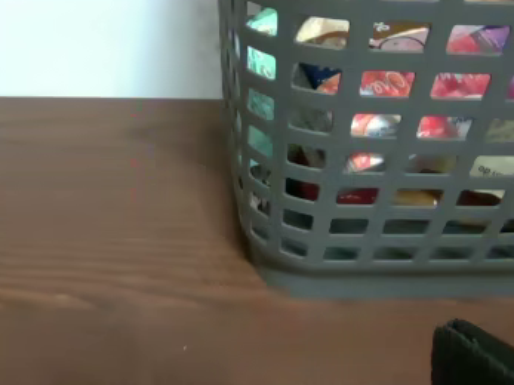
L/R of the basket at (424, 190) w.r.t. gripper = right
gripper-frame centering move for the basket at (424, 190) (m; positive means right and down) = (0.128, 0.056)
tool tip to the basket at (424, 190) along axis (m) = 0.170
